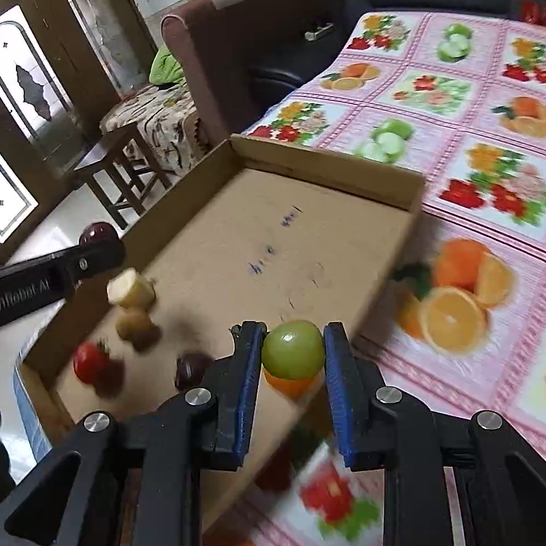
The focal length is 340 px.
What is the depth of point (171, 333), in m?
0.232
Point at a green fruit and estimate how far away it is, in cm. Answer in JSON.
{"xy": [293, 349], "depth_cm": 10.9}
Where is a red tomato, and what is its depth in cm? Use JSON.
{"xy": [89, 361], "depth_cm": 20.1}
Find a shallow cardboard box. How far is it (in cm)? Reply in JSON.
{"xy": [325, 180], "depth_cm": 29.0}
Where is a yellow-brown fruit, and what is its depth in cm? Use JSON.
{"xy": [135, 324], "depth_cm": 22.1}
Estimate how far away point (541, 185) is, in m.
0.227
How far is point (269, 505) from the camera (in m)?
0.145
